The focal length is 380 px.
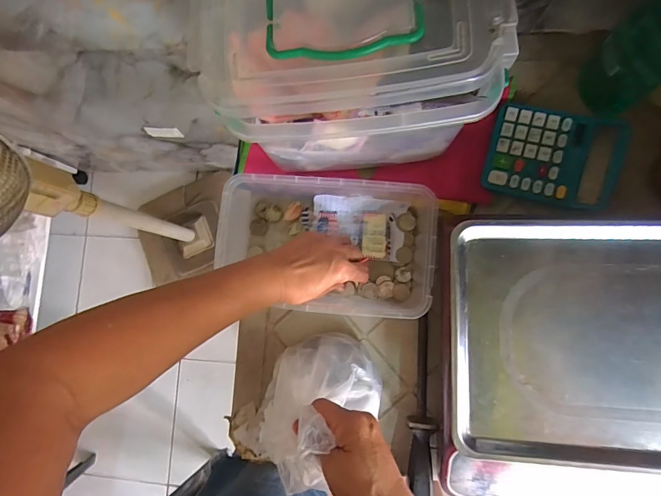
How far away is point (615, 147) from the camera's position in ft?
1.50

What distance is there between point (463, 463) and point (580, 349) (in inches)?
6.96

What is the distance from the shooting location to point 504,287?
0.40 metres

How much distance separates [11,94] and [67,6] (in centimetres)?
42.7

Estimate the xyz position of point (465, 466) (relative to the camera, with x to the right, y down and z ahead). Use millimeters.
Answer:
(151, 245, 422)

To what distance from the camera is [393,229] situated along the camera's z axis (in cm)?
51.1

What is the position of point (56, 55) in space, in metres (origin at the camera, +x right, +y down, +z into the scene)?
(-0.478, -0.336, 0.658)

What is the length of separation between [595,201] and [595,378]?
0.21m

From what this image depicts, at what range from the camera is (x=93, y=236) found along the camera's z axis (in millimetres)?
1340

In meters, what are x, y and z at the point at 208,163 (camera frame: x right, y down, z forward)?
(-0.370, -0.258, 1.145)

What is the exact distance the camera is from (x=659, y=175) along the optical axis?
47.0 cm

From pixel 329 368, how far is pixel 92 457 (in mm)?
1195

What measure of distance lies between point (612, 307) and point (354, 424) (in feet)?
0.93

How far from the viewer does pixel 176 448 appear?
121.3cm

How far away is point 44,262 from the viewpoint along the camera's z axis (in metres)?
1.19

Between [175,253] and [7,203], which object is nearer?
[7,203]

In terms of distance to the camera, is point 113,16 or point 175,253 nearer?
point 113,16

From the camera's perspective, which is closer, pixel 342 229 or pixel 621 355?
pixel 621 355

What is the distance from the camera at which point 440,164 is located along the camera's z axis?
500 millimetres

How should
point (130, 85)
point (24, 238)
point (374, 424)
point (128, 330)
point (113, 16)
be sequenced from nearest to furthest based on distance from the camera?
1. point (128, 330)
2. point (374, 424)
3. point (113, 16)
4. point (130, 85)
5. point (24, 238)

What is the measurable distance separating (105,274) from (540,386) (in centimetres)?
144.3

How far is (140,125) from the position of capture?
0.92 m

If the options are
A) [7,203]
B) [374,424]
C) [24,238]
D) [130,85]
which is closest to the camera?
[374,424]
